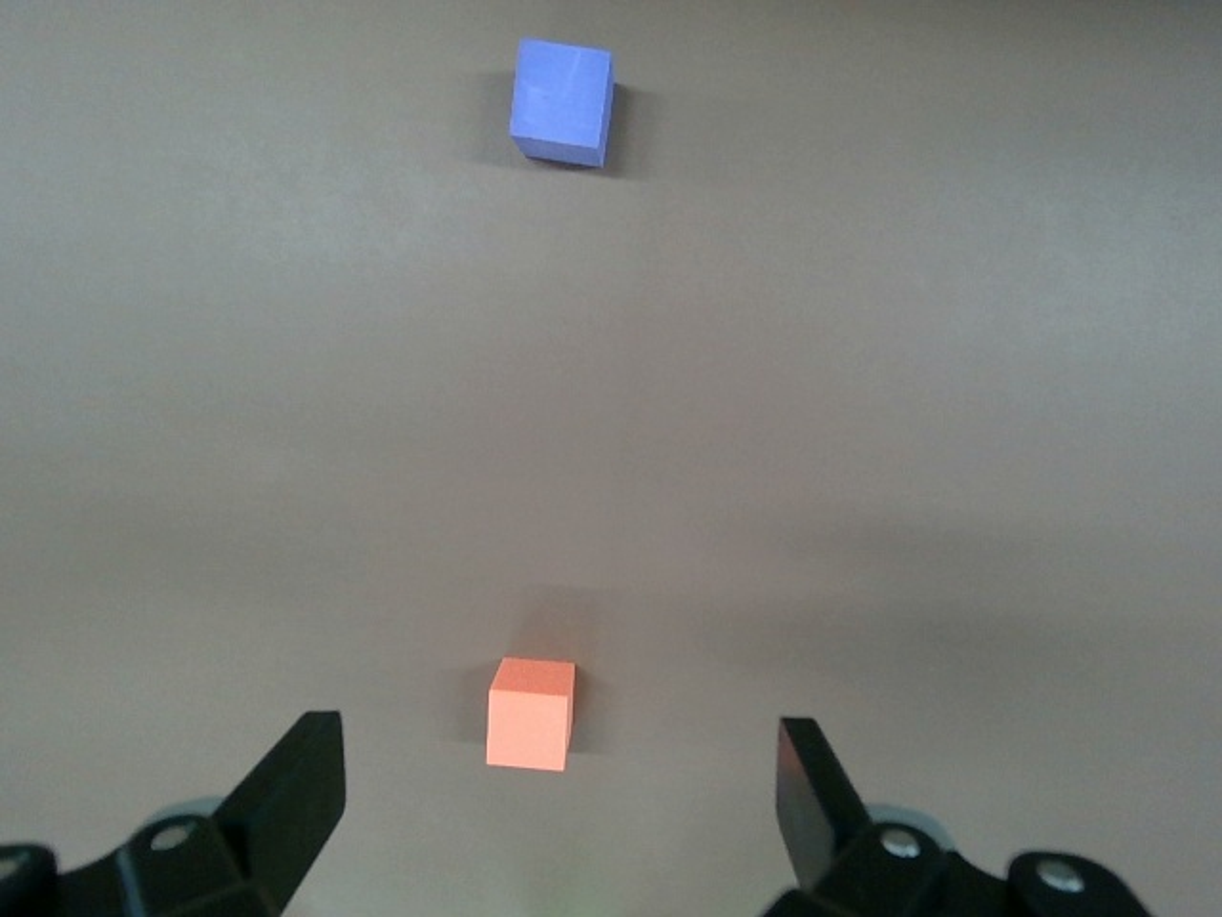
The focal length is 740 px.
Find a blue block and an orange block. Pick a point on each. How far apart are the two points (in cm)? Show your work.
Blue block: pixel (566, 81), depth ≈ 47.9 cm
Orange block: pixel (531, 688), depth ≈ 57.0 cm
Gap across the image ≈ 42.5 cm
Depth gap = 57.0 - 47.9 = 9.1 cm
Total distance = √(gap across the image² + depth gap²) = √(42.5² + 9.1²) = 43.5 cm
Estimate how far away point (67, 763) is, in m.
0.64
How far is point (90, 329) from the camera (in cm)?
57.4
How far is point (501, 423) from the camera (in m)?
0.58
